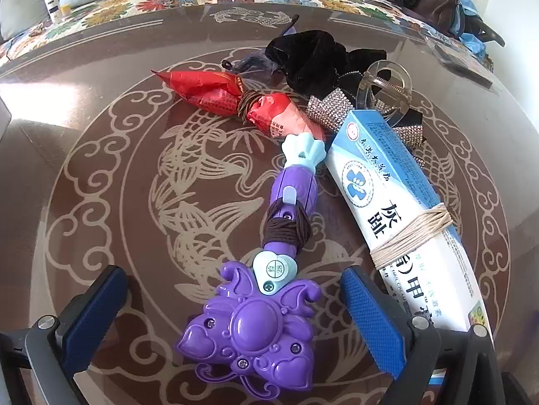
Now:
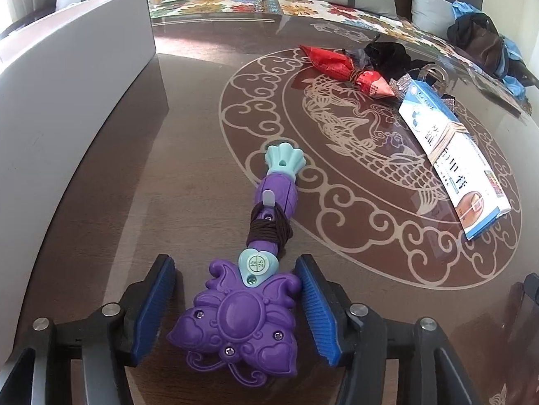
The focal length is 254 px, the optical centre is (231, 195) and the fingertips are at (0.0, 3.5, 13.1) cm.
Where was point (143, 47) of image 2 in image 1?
out of view
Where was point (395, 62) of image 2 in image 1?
[317, 67]
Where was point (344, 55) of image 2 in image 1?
[227, 73]
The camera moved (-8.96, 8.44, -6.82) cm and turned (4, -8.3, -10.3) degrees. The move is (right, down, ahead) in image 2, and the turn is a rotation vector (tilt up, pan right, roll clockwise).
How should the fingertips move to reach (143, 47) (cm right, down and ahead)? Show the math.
In image 1: out of view, so can't triangulate
Depth by eye ≈ 25.4 cm
Right of the camera ≈ -10.7 cm
Down from the camera ≈ -17.7 cm
Offset = (right, down, depth) − fingertips = (-10.7, -17.7, 25.4) − (0.0, 3.5, 13.1) = (-10.7, -21.2, 12.3) cm
Between the fingers? no
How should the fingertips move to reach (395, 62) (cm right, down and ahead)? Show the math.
In image 1: (317, 67)
Lens distortion: too large to triangulate
Depth by eye ≈ 21.0 cm
Right of the camera ≈ 18.1 cm
Down from the camera ≈ -14.6 cm
Offset = (right, down, depth) − fingertips = (18.1, -14.6, 21.0) − (0.0, 3.5, 13.1) = (18.1, -18.1, 7.9) cm
Between the fingers? no
